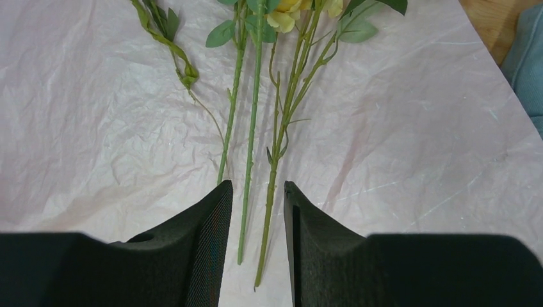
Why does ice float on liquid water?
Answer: Ice floats because it is less dense than liquid water.
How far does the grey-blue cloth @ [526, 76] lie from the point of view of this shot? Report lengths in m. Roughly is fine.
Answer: 0.24 m
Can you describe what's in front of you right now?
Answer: I see long green stems with leaves and some yellow petals lying on crinkled pale paper, with my black gripper fingers in the foreground.
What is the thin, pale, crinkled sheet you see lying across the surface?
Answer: A sheet of wrapping or tissue paper.
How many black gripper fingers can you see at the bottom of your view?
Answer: There are two black gripper fingers.
